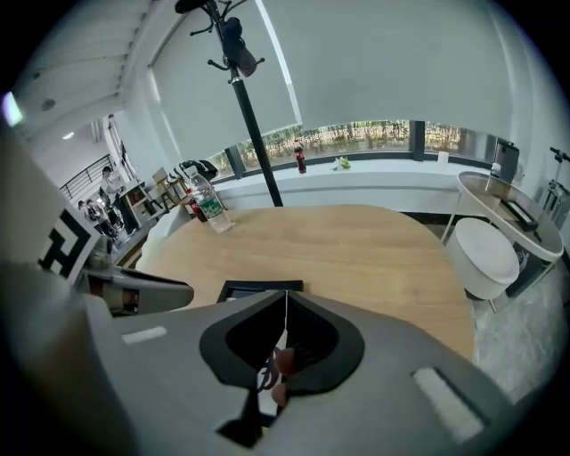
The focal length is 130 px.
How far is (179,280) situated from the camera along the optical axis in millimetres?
296

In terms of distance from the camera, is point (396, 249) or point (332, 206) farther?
point (332, 206)

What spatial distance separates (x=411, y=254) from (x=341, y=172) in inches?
28.29

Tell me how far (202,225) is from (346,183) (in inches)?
32.87

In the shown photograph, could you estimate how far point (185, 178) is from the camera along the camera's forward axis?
91.2 centimetres

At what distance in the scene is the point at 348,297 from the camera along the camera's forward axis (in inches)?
6.95

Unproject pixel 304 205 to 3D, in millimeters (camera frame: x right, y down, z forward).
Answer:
(134, -165, 1045)

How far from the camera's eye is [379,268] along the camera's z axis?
0.195m

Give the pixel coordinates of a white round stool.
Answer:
(481, 259)

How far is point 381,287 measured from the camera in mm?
171

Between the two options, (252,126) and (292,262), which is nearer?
(292,262)

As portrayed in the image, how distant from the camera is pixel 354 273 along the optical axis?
8.03 inches

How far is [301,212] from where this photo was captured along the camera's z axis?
396 mm

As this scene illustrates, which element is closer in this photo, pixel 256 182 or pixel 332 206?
pixel 332 206

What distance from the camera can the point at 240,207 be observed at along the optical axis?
137.0 cm

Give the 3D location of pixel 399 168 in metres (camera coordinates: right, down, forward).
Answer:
(0.677, -0.347, 0.636)

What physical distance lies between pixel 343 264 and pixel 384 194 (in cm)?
77.2

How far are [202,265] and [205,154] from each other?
5.172 ft
